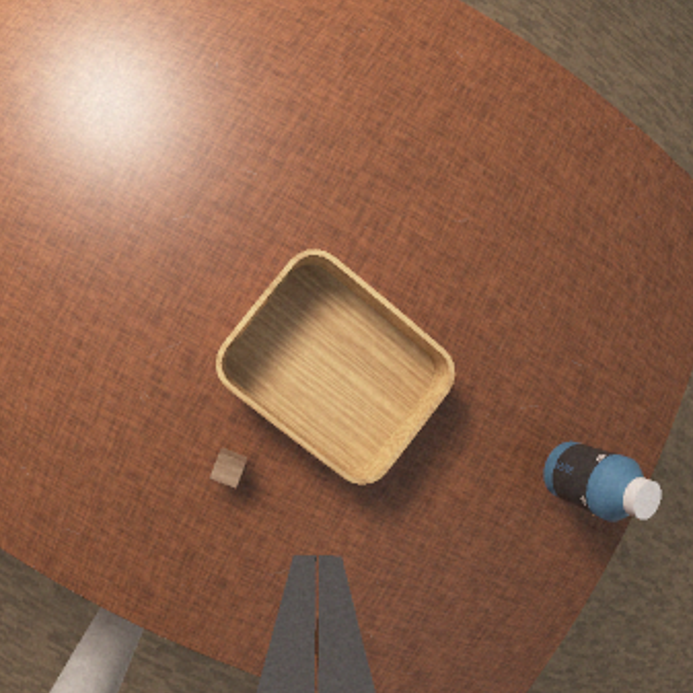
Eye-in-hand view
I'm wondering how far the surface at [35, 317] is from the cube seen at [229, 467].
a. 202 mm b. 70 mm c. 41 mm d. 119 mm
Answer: a. 202 mm
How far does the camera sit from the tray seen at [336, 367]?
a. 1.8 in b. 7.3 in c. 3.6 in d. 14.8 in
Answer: d. 14.8 in
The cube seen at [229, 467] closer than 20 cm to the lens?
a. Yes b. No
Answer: b. No
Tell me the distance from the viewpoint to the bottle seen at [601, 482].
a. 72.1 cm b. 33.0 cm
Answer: b. 33.0 cm
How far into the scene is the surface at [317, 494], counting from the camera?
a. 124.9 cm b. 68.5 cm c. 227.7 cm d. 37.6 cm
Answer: d. 37.6 cm
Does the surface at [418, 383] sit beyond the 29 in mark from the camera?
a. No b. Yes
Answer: a. No
